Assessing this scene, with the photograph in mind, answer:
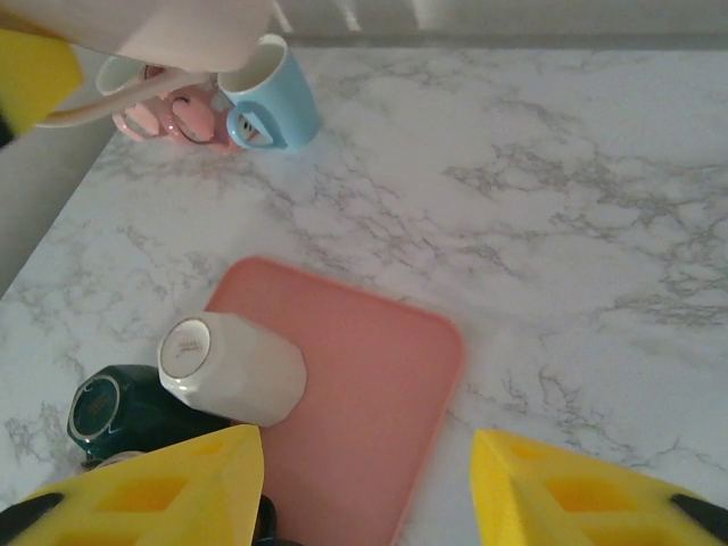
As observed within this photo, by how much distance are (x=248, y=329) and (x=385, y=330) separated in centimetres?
11.8

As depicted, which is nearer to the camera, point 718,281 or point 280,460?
point 718,281

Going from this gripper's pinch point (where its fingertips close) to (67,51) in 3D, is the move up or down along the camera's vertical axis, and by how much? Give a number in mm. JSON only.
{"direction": "up", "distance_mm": 122}

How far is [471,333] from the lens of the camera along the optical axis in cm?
37.0

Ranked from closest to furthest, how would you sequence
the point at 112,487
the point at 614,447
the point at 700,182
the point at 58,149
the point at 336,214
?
the point at 112,487 → the point at 614,447 → the point at 700,182 → the point at 336,214 → the point at 58,149

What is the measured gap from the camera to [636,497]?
0.063 m

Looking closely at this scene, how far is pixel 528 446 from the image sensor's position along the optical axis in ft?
0.266

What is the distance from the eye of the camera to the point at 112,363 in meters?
0.497

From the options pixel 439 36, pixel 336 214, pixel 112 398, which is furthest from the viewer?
pixel 439 36

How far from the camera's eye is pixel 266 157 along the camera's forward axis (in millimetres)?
551

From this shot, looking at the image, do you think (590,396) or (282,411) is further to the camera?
(282,411)

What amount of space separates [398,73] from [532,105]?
170 mm

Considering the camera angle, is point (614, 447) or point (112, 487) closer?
point (112, 487)

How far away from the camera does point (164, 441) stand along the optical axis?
34.5 cm

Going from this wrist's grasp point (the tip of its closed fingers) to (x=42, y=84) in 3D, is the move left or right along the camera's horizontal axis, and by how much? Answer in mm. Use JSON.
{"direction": "left", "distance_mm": 116}

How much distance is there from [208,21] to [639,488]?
19.8 centimetres

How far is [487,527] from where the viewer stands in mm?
82

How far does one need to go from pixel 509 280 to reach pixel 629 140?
16.7 centimetres

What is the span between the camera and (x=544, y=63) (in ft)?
1.515

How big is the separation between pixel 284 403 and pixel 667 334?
0.299 meters

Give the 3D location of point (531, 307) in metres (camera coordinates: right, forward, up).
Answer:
(0.136, 0.362, -0.025)

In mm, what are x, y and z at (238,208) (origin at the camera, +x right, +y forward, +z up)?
(-148, 529, 81)

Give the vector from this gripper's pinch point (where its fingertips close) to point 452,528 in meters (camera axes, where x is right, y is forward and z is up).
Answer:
(0.062, 0.223, -0.143)

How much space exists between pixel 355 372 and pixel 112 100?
0.274 m

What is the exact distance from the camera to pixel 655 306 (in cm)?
33.0

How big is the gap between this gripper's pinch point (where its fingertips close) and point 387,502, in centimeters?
27.7

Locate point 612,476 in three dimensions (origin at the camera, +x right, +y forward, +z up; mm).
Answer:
(39, 69, -31)
